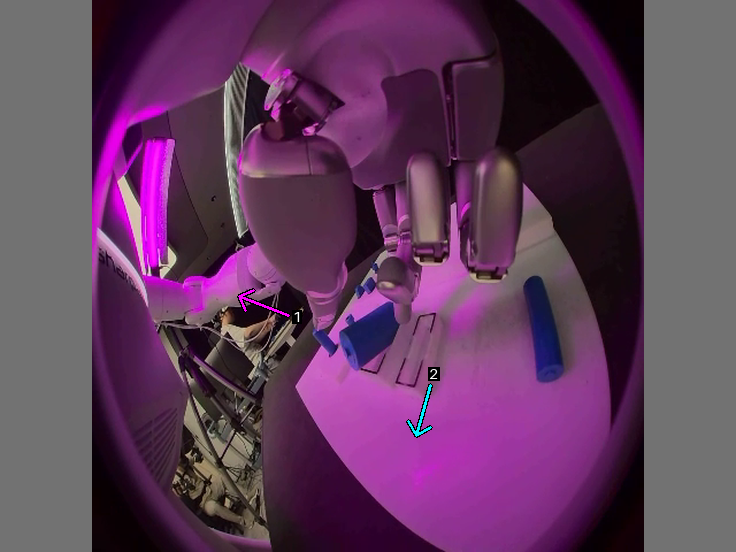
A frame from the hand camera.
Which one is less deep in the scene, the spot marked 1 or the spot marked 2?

the spot marked 2

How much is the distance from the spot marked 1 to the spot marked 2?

15.6 inches

